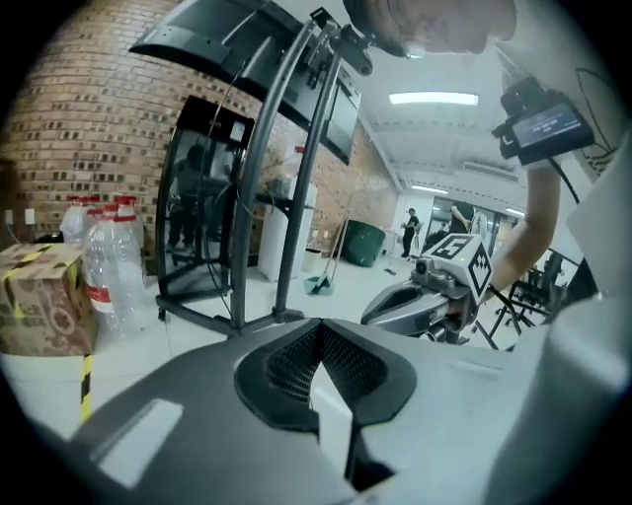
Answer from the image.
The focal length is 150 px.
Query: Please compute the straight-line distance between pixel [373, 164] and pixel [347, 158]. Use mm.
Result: 2665
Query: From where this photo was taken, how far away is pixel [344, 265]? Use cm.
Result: 218.8
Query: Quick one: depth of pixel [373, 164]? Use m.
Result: 2.881
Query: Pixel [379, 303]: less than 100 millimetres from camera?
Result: no
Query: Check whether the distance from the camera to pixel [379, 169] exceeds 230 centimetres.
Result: yes
